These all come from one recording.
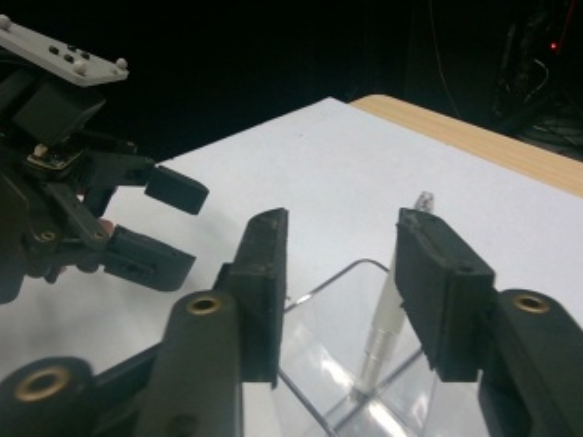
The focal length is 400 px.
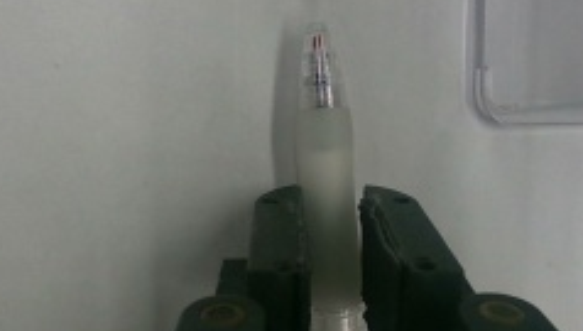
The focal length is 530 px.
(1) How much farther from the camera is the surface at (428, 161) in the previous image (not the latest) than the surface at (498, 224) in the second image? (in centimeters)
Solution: 28.3 centimeters
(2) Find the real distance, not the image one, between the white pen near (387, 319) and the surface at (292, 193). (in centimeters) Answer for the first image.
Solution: approx. 24.7 centimeters
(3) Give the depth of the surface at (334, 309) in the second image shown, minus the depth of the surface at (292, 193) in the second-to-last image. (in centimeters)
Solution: -30.2 centimeters
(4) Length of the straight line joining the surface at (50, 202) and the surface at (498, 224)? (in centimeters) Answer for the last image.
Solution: approx. 9.8 centimeters
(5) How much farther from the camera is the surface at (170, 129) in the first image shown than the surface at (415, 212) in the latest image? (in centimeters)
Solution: 83.8 centimeters
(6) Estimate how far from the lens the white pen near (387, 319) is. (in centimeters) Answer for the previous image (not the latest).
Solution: approx. 15.3 centimeters
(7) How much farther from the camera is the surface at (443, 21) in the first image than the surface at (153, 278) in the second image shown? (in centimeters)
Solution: 135.9 centimeters
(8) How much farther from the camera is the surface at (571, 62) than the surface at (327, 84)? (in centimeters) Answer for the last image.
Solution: approx. 3.7 centimeters
